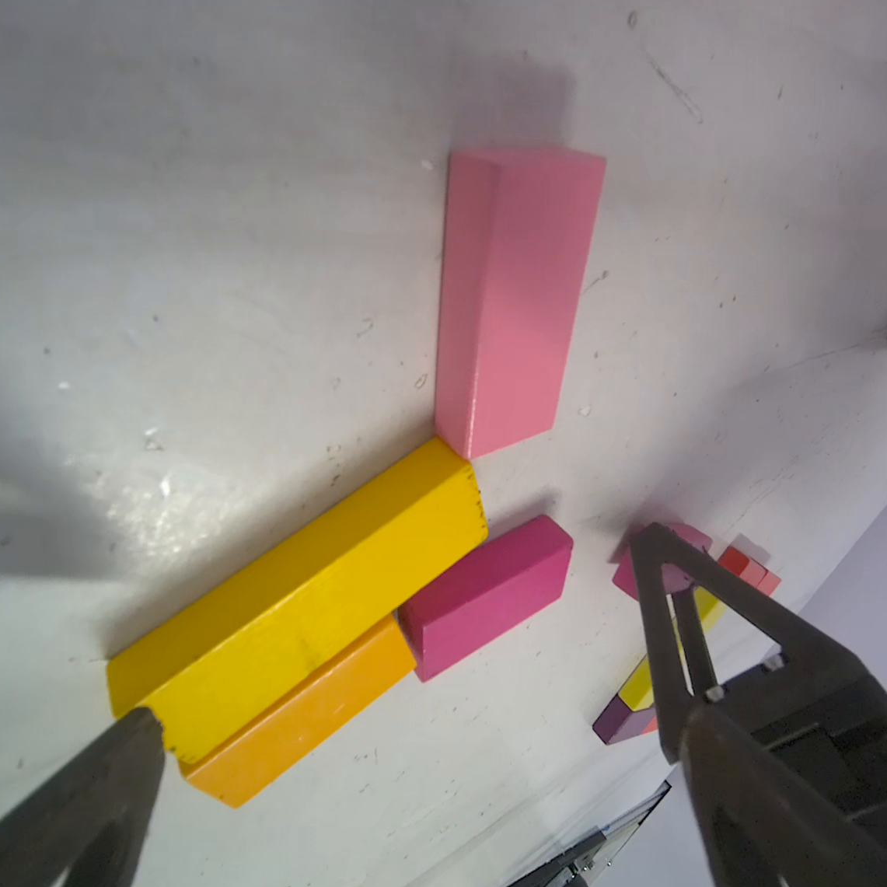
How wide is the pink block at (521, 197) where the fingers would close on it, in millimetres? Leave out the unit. 30
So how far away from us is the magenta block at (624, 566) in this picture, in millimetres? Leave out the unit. 240
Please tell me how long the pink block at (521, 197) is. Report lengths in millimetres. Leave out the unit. 60
